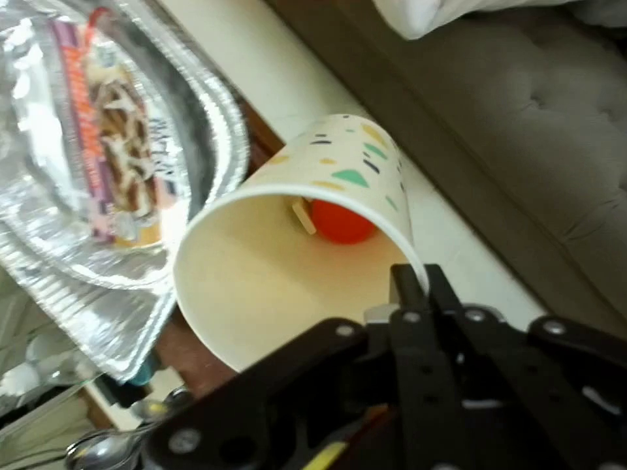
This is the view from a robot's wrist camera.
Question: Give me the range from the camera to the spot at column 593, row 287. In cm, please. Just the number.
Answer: 56.8

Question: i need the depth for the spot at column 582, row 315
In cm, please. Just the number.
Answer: 58.3

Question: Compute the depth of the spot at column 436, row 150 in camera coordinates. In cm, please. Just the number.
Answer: 62.9

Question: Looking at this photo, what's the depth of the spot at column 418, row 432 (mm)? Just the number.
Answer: 77

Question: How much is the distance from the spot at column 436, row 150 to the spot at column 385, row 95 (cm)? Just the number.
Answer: 10.3

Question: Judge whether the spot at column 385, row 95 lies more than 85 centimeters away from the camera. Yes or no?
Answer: No.

